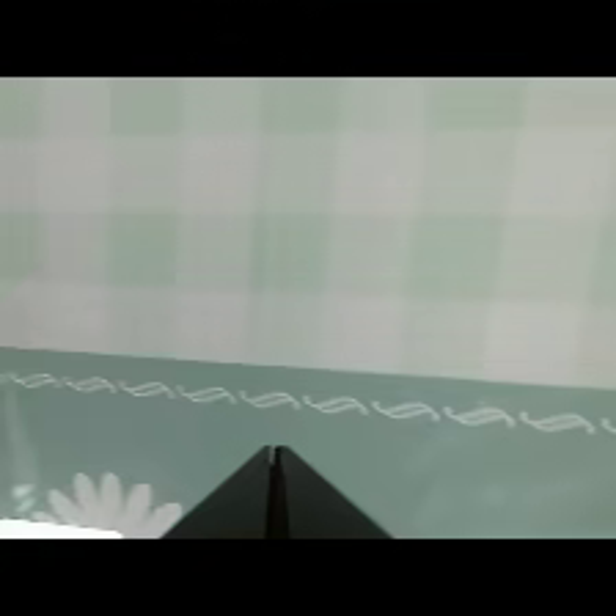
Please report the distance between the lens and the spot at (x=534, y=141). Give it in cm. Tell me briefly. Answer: Depth: 29.4 cm.
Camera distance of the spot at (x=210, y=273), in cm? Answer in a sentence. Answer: It's roughly 35.1 cm from the lens.
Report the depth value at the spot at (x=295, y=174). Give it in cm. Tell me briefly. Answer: 32.8 cm, roughly.
